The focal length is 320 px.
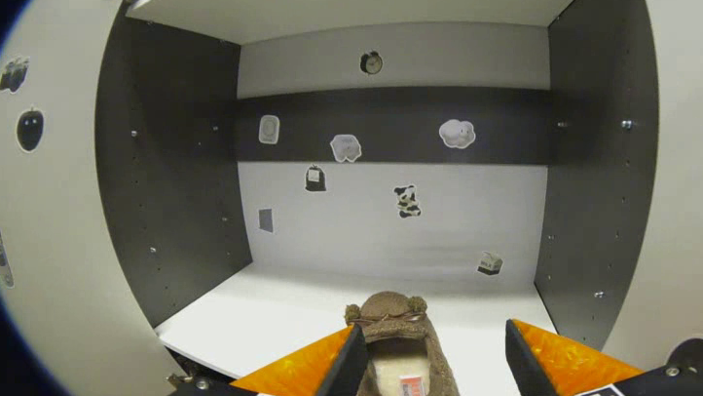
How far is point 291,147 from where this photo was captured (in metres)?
0.490

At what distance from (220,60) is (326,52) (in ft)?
0.583

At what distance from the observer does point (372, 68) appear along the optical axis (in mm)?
414

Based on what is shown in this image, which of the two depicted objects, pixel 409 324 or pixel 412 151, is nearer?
pixel 409 324

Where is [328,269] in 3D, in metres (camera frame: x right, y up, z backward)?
(-0.044, -0.142, -0.537)

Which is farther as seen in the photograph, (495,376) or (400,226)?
(400,226)

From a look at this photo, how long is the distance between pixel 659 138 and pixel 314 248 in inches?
19.82

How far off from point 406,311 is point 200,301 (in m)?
0.338

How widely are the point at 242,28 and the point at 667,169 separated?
1.611ft

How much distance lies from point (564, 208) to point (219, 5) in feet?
1.582

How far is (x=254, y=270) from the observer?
0.552 m

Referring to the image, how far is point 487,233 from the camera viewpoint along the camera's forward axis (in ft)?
1.412

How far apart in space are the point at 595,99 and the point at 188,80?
504 millimetres

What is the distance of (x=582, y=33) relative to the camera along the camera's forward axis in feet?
0.659

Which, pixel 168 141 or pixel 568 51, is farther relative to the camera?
pixel 168 141

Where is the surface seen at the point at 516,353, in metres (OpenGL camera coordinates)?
(0.068, -0.082, -0.110)

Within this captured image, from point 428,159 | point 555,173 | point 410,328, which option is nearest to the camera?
point 410,328

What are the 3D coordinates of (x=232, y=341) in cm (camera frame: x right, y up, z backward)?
(-16.6, -20.6, -34.3)

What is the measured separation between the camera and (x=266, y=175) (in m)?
0.518

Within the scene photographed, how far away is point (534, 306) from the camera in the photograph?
36.5cm

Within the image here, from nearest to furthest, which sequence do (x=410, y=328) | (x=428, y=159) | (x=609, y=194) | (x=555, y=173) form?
1. (x=609, y=194)
2. (x=410, y=328)
3. (x=555, y=173)
4. (x=428, y=159)

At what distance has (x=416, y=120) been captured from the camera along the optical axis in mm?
417

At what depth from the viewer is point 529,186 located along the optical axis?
39.1cm
